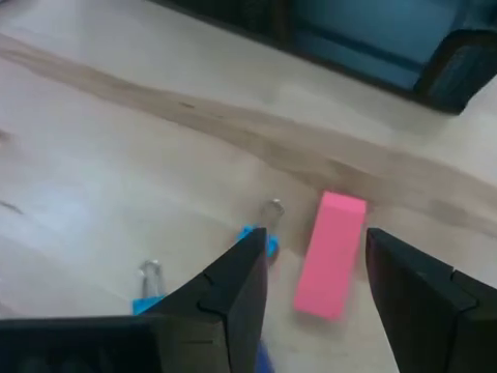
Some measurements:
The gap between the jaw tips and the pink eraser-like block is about thirty-three millimetres.
